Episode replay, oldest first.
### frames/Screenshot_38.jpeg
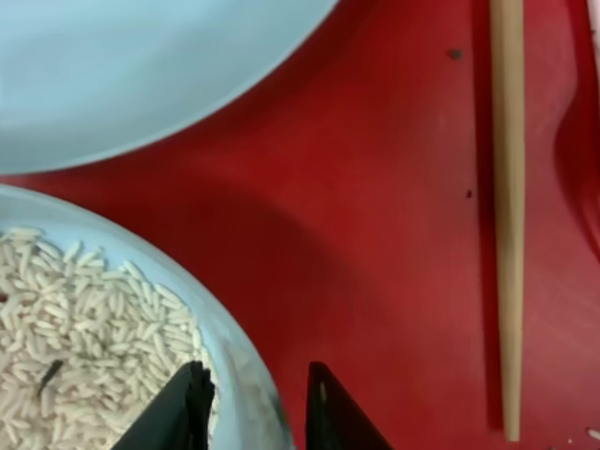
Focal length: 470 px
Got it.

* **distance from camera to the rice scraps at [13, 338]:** 0.104 meters.
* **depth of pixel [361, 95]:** 0.128 meters.
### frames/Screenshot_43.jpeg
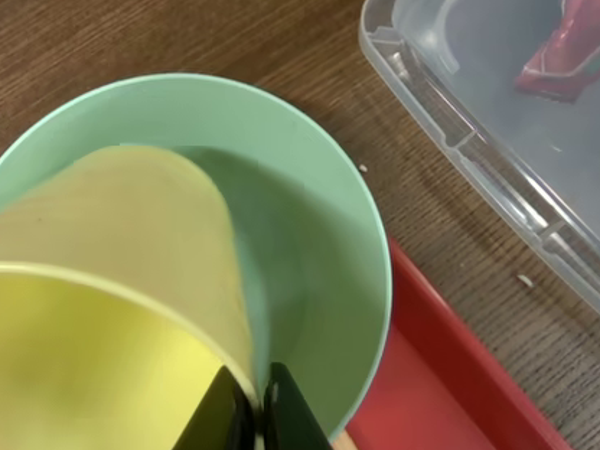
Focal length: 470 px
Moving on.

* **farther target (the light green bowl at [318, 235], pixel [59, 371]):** The light green bowl at [318, 235].
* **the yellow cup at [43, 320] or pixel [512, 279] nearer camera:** The yellow cup at [43, 320].
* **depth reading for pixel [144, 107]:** 0.141 meters.
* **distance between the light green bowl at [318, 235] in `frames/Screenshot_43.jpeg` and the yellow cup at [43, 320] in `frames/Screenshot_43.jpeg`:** 0.087 meters.
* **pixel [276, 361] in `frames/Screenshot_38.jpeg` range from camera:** 0.133 meters.
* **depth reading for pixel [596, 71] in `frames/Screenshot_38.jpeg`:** 0.138 meters.
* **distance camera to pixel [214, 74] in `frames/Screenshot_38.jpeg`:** 0.109 meters.
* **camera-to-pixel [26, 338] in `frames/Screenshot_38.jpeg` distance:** 0.105 meters.
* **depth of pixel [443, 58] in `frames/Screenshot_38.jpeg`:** 0.131 meters.
